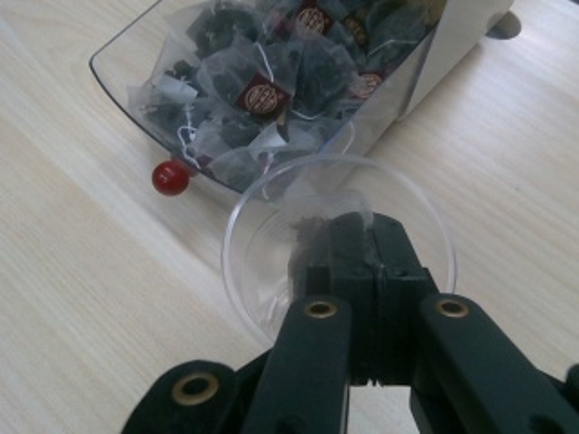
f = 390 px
Estimate the distance between the camera and the spot at pixel [446, 188]. [mm] Number only.

238

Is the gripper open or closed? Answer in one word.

Closed

how far away is the spot at pixel [208, 89] from the camera in this shot
[mm] Number only.

209

Range to the tea bag at [317, 80] (mm)? Number only.

209

So how far away from us is the spot at pixel [315, 344] in this picture (mm)? Number only.

63

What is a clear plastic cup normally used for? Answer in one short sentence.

It is normally used for holding drinks.

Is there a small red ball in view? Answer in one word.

Yes

